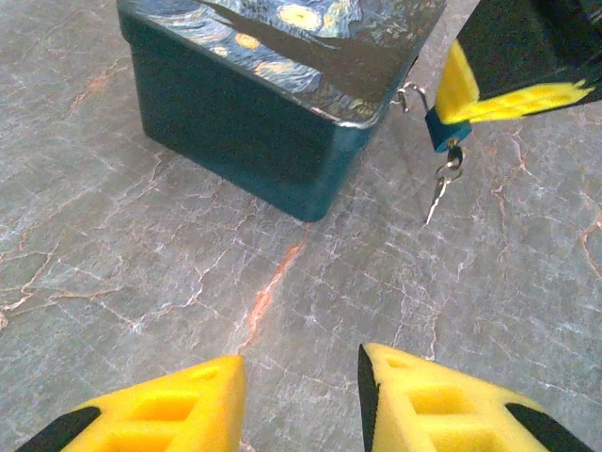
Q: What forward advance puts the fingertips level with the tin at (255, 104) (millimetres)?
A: 103 millimetres more.
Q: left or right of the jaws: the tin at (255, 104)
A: The answer is left.
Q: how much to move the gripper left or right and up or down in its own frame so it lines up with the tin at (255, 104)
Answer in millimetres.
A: The gripper should go 21 millimetres left and 49 millimetres up.
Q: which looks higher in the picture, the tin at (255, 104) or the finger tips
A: In the picture, the tin at (255, 104) appears higher than the finger tips.
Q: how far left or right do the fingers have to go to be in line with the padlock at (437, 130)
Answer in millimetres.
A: It comes to 78 millimetres right.
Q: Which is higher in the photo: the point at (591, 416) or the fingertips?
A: In the photo, the fingertips appear higher than the point at (591, 416).
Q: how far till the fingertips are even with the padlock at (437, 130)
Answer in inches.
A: About 5.8 inches.
